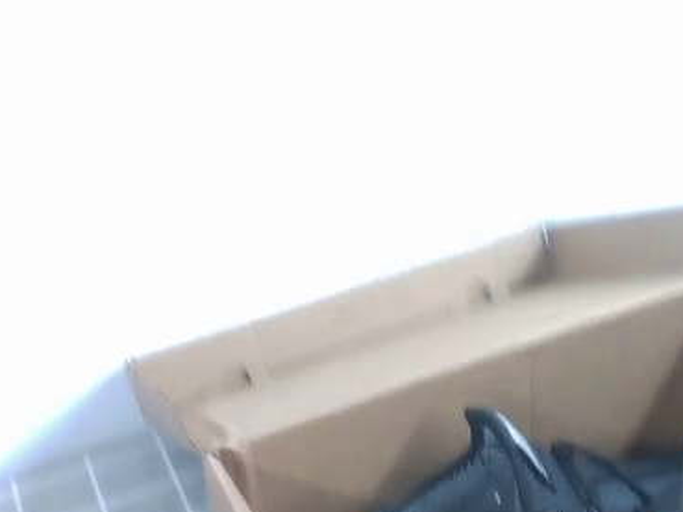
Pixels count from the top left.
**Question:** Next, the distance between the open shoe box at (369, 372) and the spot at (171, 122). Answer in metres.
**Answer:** 0.197 metres

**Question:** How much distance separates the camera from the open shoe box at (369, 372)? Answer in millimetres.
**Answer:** 595 millimetres

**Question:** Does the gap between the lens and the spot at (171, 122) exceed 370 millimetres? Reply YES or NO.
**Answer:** YES

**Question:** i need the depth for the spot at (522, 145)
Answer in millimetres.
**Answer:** 789 millimetres

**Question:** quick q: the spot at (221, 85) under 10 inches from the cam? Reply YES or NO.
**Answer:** NO

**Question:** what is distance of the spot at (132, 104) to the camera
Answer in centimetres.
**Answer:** 65.5 centimetres

